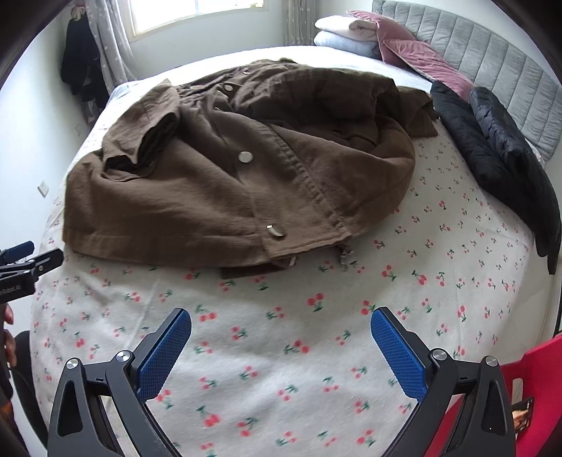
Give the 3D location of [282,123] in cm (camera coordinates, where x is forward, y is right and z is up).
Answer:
(25.4, -0.2, 16.1)

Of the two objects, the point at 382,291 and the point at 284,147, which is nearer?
the point at 382,291

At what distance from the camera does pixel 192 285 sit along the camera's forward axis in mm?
176

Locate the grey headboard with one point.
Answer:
[491,60]

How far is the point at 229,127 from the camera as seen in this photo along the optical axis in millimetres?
238

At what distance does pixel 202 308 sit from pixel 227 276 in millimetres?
35

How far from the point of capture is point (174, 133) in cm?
25.1

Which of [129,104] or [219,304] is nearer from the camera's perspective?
[219,304]

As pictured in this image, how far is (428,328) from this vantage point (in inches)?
6.02

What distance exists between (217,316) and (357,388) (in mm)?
124

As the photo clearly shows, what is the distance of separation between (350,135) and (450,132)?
339mm

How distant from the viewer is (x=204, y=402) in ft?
0.403

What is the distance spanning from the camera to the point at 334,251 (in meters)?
0.197

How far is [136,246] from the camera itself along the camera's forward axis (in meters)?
0.180

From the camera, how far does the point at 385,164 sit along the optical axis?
0.189 m

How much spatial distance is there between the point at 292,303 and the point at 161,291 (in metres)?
0.118

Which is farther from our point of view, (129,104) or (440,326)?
(129,104)

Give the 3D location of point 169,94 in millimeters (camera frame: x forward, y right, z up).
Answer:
(296, -218, 287)
